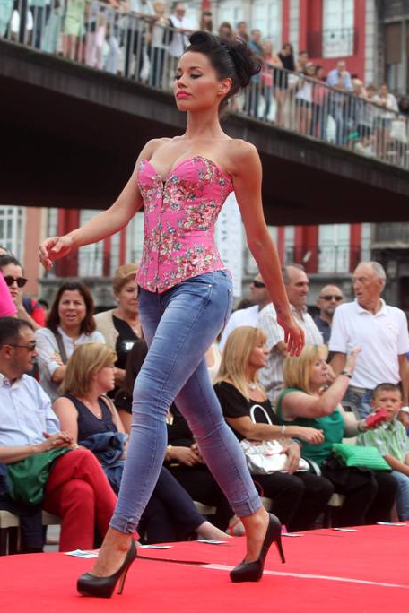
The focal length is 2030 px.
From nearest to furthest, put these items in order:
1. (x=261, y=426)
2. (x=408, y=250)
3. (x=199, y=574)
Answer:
(x=199, y=574) < (x=261, y=426) < (x=408, y=250)

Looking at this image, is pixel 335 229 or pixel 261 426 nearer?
pixel 261 426

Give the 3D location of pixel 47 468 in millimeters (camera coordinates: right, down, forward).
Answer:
(-822, 846, 10627)

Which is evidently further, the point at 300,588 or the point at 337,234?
the point at 337,234

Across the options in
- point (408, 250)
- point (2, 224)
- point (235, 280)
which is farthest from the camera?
point (2, 224)

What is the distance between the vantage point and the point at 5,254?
1386cm

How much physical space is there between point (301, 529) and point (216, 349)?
2.28 m

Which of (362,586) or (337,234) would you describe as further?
(337,234)

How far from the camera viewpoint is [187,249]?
7270mm

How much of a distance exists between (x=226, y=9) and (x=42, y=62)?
46829 millimetres

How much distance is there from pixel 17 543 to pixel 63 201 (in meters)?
32.0

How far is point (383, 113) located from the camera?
37612 mm

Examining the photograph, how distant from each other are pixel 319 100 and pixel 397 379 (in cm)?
1977

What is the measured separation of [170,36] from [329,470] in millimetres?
16607

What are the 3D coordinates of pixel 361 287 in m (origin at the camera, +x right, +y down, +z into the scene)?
(1.22, -0.15, 15.81)

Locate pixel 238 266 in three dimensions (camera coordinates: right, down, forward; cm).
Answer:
(47, -56, 2855)

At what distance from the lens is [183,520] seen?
11445 mm

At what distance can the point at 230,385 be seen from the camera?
1265cm

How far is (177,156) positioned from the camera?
7.48 meters

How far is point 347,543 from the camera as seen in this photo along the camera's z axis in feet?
33.5

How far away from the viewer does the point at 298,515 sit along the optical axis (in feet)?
43.3

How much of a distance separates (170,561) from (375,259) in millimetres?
58791

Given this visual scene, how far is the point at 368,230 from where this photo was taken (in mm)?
67436
